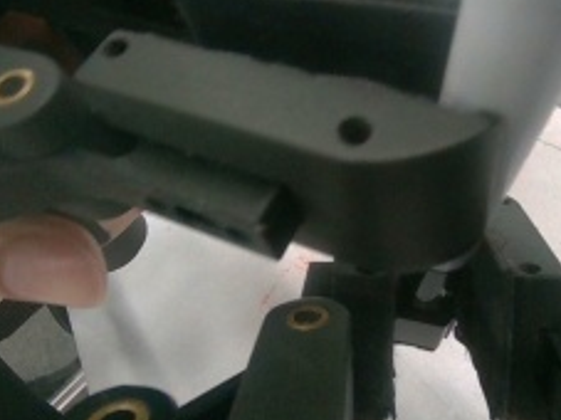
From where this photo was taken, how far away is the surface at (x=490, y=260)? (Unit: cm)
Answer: 9.1 cm.
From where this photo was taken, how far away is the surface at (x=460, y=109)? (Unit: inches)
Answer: 2.4 in.
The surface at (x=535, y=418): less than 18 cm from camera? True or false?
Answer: True.
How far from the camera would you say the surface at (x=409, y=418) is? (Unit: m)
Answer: 0.159 m.
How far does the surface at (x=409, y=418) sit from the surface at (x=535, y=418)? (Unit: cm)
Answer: 7.8 cm.
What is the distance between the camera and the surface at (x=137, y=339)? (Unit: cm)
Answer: 25.4 cm.
